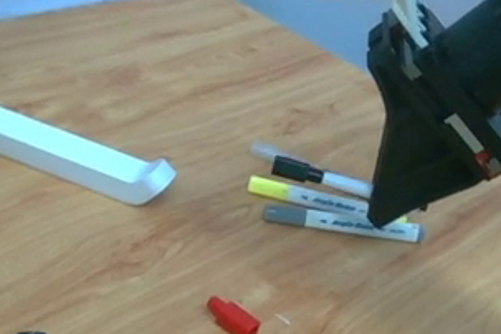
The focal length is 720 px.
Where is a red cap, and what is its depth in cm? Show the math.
Position in the image: (237, 321)
Edges: (208, 301), (254, 333)
Apparent size = √((254 − 208)² + (333 − 301)²) = 56 px
True size ≈ 3.4 cm
Depth = focal length × true size ÷ apparent size = 720 × 3.4 ÷ 56 = 43.7 cm
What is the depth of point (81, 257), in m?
0.454
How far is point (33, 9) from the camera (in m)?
0.740
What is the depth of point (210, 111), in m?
0.627
